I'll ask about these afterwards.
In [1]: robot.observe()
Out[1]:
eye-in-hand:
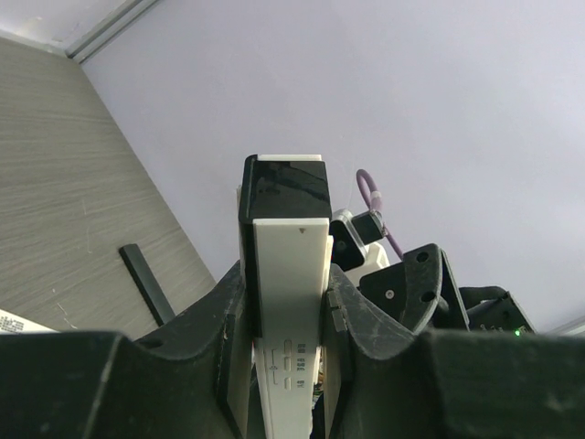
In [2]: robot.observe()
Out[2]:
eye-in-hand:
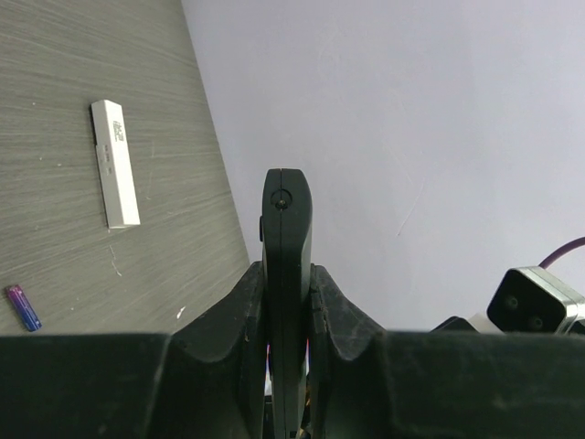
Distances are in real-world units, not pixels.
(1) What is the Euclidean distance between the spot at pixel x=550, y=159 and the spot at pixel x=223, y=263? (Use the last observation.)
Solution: Roughly 0.622 metres in a straight line.
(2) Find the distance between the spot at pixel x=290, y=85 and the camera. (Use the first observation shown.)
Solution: Maybe 0.793 metres.
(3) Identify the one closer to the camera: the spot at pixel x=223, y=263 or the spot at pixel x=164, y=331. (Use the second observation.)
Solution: The nearer one is the spot at pixel x=164, y=331.
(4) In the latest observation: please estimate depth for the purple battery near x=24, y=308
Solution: That's 0.339 metres.
